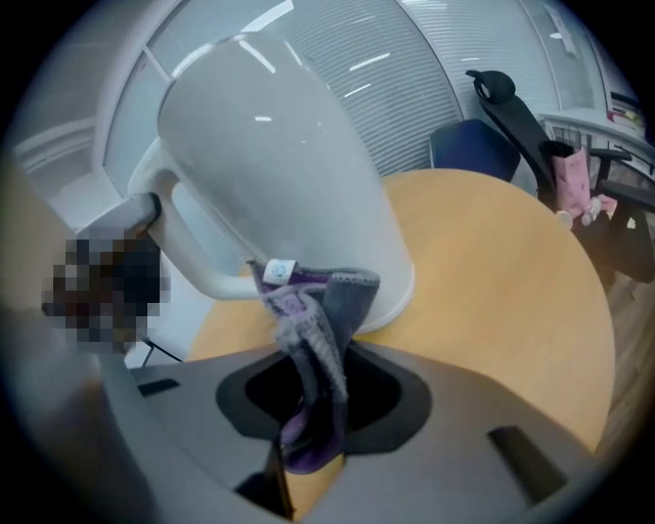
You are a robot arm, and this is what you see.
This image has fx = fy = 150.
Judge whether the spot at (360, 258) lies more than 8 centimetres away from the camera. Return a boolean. true
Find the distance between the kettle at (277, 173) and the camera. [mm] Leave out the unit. 69
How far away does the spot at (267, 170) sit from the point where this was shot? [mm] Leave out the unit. 67
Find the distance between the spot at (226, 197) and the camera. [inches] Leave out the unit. 3.0
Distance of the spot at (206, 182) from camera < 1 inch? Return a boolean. false
